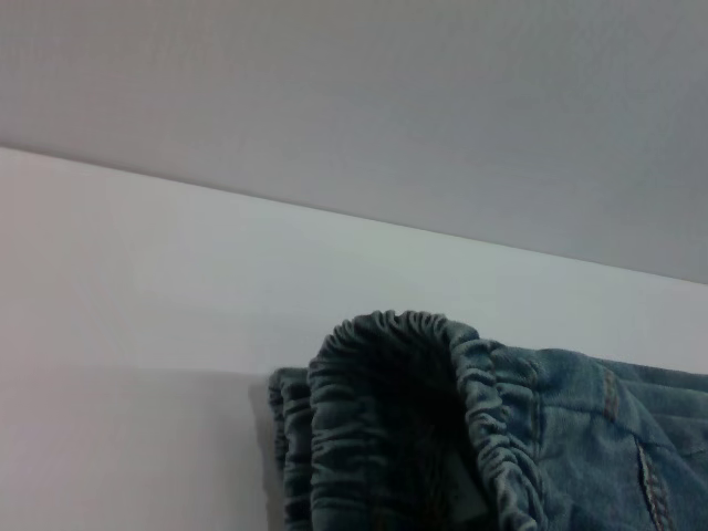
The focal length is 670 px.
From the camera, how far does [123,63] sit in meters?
0.276

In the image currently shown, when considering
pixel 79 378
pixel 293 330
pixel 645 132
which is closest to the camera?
pixel 79 378

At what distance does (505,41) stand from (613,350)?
0.650ft

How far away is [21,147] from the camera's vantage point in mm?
298

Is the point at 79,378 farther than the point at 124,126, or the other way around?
the point at 124,126

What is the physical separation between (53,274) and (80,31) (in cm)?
9.5

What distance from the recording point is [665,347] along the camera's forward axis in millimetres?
431

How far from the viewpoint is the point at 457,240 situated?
1.336ft

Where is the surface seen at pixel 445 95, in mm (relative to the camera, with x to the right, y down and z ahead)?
(47, -83, 323)

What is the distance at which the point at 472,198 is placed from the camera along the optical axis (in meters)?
0.383

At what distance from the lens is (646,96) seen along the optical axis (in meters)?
0.356

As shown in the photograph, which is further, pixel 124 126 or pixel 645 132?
pixel 645 132

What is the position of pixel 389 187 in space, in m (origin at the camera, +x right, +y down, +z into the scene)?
(0.023, -0.044, 0.362)

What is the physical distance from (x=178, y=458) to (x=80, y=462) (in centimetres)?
3.3

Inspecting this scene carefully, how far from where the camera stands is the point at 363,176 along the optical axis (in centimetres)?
35.1

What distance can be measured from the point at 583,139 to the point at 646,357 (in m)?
0.142

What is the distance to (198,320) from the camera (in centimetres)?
27.7

